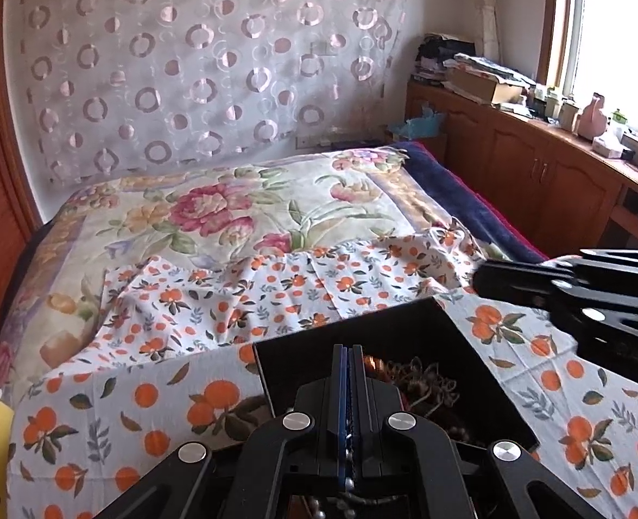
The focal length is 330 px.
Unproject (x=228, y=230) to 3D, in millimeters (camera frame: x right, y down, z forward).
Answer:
(-248, -81, 890)

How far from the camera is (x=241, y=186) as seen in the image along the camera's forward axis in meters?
1.08

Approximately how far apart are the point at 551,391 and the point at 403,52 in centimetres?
215.3

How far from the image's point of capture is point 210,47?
4.836ft

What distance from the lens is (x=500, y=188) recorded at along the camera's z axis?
1460mm

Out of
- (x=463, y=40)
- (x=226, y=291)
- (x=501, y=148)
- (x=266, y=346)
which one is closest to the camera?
(x=266, y=346)

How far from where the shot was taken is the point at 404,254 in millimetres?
777

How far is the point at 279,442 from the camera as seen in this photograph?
0.232 ft

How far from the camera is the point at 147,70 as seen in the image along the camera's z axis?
1418mm

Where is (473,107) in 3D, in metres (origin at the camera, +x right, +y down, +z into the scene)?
(0.787, -0.801, 1.479)

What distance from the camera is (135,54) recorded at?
1.34m

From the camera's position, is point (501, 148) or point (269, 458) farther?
point (501, 148)

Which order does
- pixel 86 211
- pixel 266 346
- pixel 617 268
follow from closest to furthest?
pixel 617 268 → pixel 266 346 → pixel 86 211

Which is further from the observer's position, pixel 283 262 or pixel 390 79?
pixel 390 79

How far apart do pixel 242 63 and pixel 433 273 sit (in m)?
1.57

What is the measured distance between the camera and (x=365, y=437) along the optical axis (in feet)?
0.24

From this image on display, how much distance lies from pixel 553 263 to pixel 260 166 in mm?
1171

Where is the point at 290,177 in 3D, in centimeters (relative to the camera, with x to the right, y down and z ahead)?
(-9.9, -27.9, 112.6)

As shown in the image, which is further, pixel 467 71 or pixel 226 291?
pixel 467 71

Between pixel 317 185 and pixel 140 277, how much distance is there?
634 millimetres

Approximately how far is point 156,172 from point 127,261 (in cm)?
122.0

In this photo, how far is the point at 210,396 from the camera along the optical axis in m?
0.22

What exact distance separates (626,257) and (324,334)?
19.0cm
